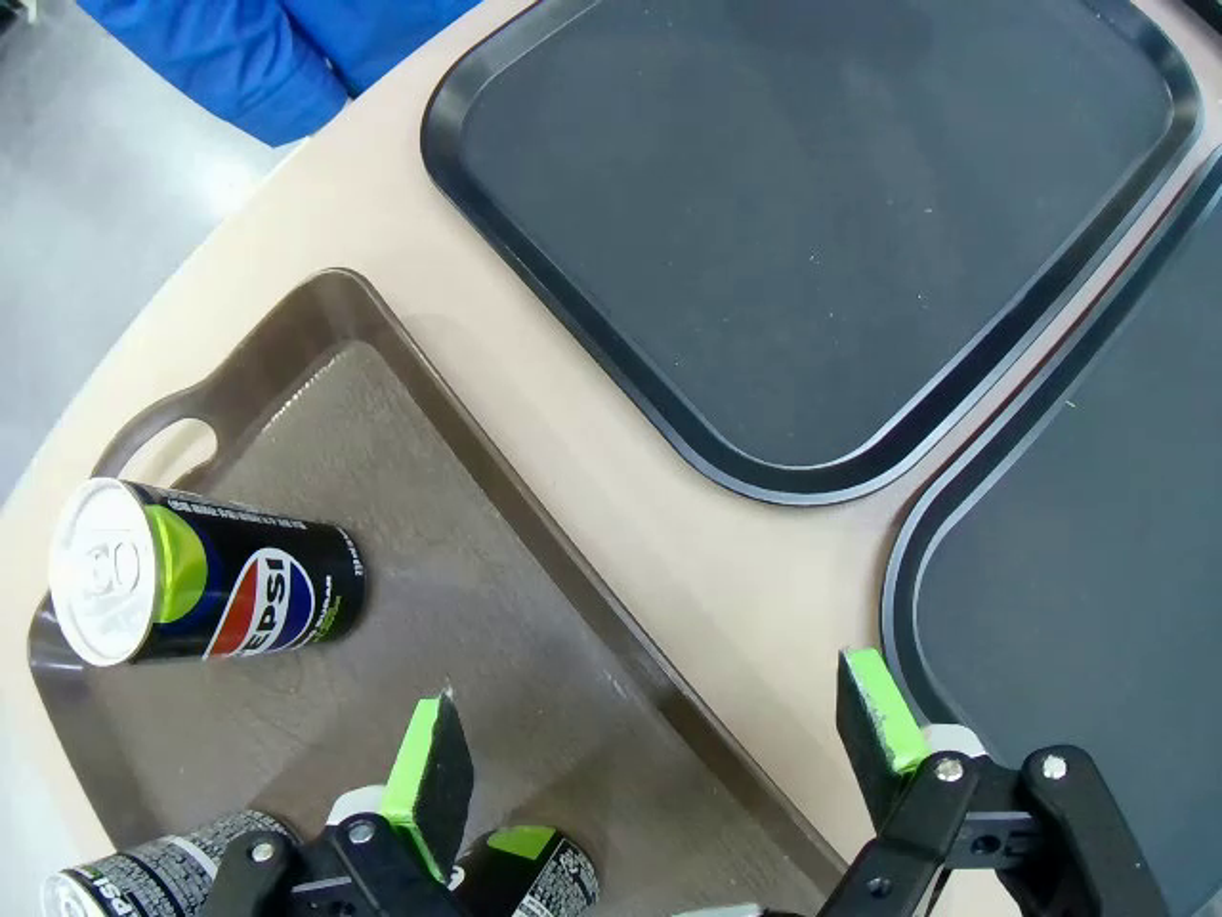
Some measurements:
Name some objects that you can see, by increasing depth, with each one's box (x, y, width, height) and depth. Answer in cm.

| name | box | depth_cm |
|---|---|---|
| black Pepsi can | [50, 478, 317, 187] | 14.4 |
| black tray | [882, 157, 340, 756] | 21.4 |
| black tray | [422, 0, 775, 504] | 24.7 |
| brown plastic tray | [29, 269, 815, 648] | 27.1 |

